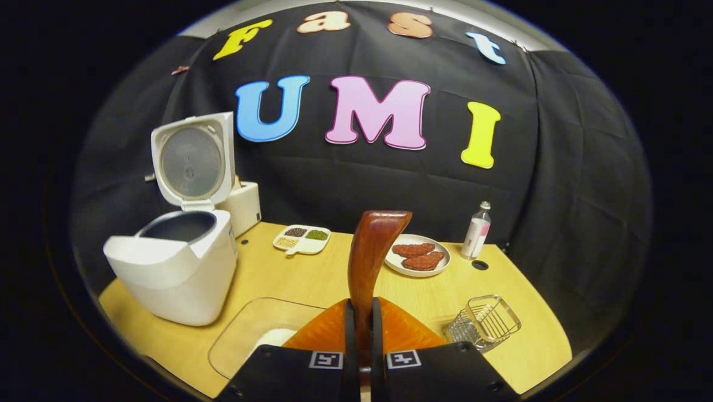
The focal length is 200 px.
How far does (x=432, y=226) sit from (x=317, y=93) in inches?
28.44

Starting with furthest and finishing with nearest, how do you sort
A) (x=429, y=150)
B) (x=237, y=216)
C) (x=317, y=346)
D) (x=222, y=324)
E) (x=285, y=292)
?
(x=429, y=150) → (x=237, y=216) → (x=285, y=292) → (x=222, y=324) → (x=317, y=346)

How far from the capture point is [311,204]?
2.417ft

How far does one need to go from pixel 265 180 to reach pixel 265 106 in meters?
0.339

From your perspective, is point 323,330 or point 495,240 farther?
point 495,240

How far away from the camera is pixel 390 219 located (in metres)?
0.101

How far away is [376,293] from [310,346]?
327mm

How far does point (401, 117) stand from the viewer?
61.7cm

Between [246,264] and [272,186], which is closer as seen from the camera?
[246,264]

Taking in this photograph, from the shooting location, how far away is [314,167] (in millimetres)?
695

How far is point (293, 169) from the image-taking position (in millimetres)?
700

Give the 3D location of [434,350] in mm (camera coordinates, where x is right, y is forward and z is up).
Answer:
(33, 55, -72)

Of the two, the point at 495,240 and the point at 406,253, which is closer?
the point at 406,253

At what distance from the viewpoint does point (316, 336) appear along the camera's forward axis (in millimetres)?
78

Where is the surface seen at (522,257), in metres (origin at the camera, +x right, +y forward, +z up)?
(0.757, 0.608, -0.278)

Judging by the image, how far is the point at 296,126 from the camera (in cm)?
65.1

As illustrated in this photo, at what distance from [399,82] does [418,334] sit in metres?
0.769

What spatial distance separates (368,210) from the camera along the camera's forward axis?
72.6cm

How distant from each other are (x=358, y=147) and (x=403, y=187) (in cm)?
22.9

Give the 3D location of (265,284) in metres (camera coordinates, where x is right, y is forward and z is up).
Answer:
(-0.201, 0.356, -0.203)

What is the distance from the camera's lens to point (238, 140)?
661 mm

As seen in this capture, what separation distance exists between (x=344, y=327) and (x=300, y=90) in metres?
0.785

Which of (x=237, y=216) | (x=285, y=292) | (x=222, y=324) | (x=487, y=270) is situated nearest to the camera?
(x=222, y=324)
